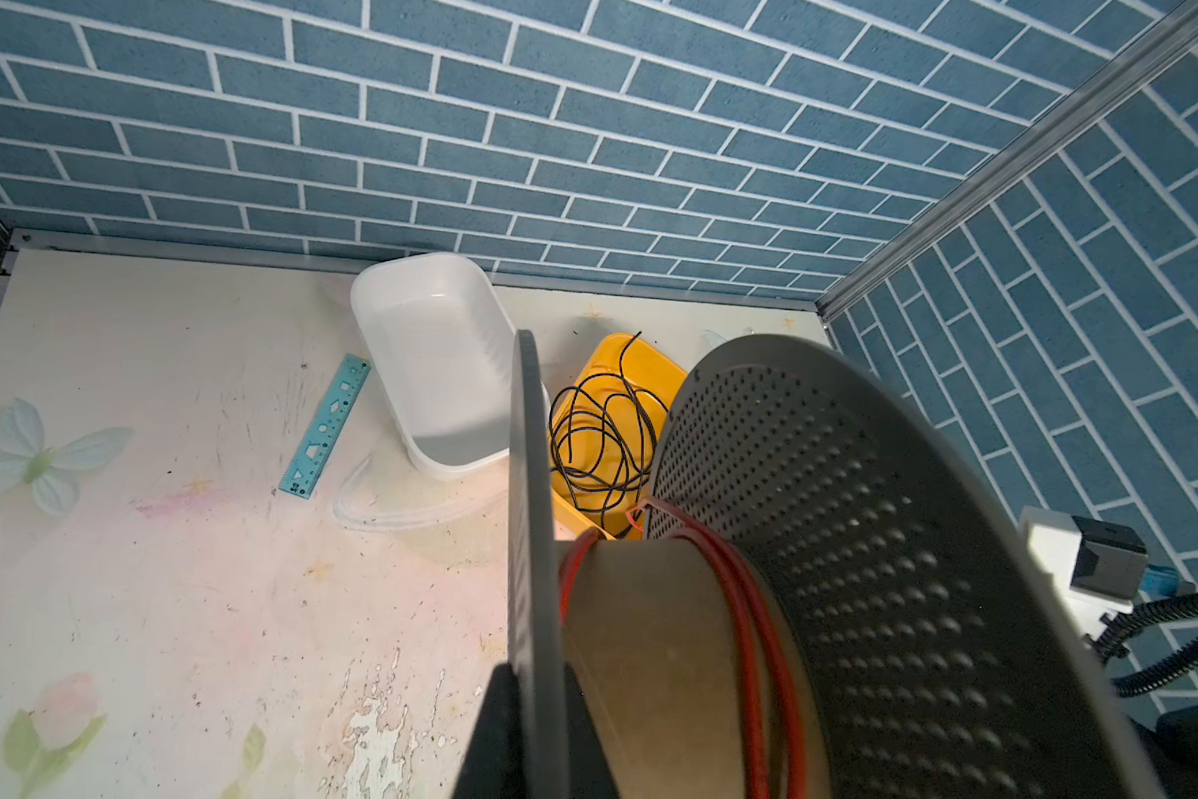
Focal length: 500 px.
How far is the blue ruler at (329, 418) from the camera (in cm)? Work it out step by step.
Actual size ~ 15.4 cm
Opposite edges: (293, 493), (359, 358)
Apparent size = sqrt((359 - 293)**2 + (493 - 358)**2) = 150 px
Depth = focal length * actual size / apparent size = 500 * 15.4 / 150 = 51.3 cm
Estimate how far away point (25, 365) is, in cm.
46.9
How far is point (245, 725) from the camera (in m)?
0.408
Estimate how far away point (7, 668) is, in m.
0.379
